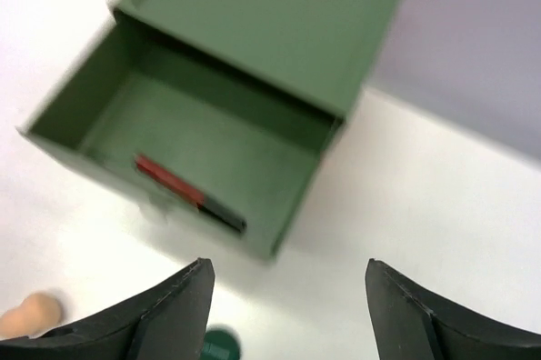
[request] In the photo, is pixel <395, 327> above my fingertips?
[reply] no
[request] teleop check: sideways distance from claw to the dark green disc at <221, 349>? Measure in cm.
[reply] left by 7.3
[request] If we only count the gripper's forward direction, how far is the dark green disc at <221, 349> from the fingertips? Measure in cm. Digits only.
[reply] 6.5
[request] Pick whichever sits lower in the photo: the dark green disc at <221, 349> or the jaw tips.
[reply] the dark green disc at <221, 349>
